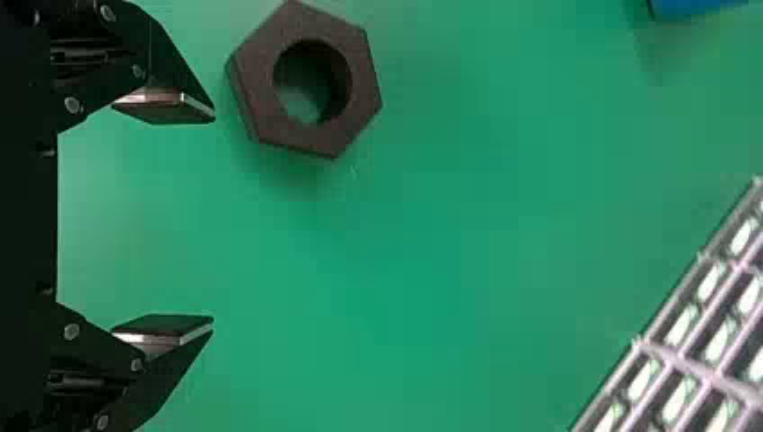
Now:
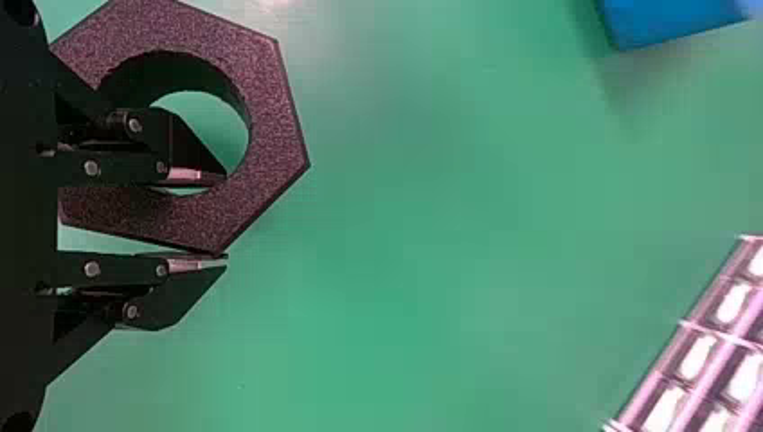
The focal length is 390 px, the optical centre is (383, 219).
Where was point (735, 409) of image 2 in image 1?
[741, 319]
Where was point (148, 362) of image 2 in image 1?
[308, 288]
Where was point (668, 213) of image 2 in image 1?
[690, 161]
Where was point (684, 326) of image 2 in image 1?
[699, 258]
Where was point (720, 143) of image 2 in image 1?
[739, 96]
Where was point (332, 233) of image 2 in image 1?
[432, 185]
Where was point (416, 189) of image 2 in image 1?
[493, 148]
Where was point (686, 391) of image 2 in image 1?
[700, 310]
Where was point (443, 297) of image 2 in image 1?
[512, 236]
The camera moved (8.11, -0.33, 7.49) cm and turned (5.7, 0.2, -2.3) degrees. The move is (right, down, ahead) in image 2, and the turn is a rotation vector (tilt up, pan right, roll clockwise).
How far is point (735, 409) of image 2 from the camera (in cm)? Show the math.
In image 1: (741, 319)
Lens distortion: small
With the camera's turn undone = (741, 319) rotated by (-5.7, -0.2, 2.3) degrees = (745, 376)
Parallax in y = 376 - 409 = -33 px
Pixels from centre = 376 - 219 = 157 px
Depth = (focal length * move down - pixels from centre * move ahead) / parallax = (390 * (-0.33) - 157 * 7.49) / (-33) = (-128.7 - 1175.93) / (-33) = -1304.63 / (-33) = 39.5 cm
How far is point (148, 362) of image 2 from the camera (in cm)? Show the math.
In image 1: (308, 288)
Lens distortion: small
With the camera's turn undone = (308, 288) rotated by (-5.7, -0.2, 2.3) degrees = (301, 326)
Parallax in x = 301 - 148 = 153 px
Pixels from centre = 301 - 383 = -82 px
Depth = (focal length * move right - pixels from centre * move ahead) / parallax = (390 * 8.11 - (-82) * 7.49) / 153 = (3162.9 - (-614.18)) / 153 = 3777.08 / 153 = 24.7 cm
